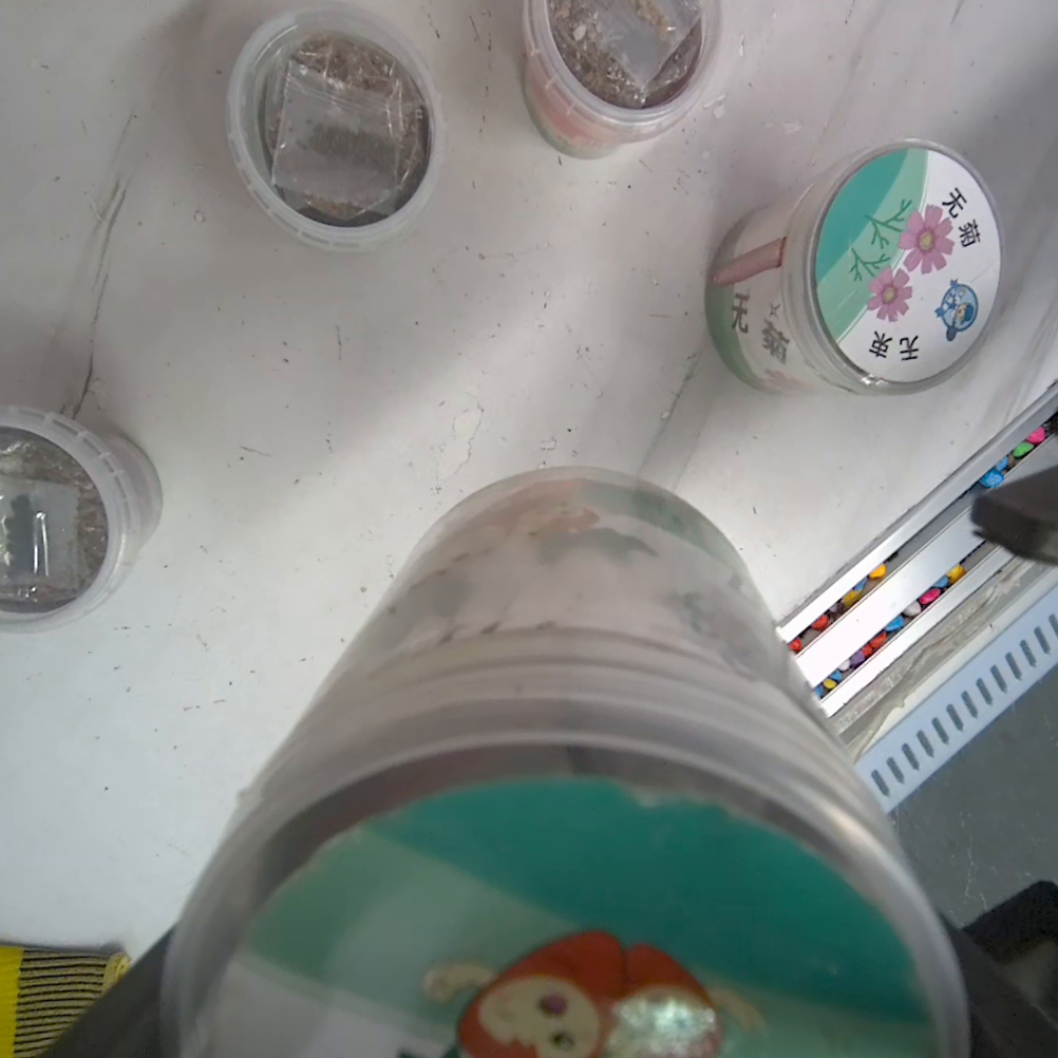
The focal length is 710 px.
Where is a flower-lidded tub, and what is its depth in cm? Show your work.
Pixel: (860, 274)
Endpoints: (808, 186), (917, 388)
Apparent size = √((917 − 808)² + (388 − 186)²) = 230 px
Physical size ≈ 8.0 cm
Depth = focal length × physical size / apparent size = 710 × 8.0 / 230 = 24.7 cm
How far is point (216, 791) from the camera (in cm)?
32.1
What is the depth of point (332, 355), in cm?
30.1
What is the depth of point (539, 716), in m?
0.063
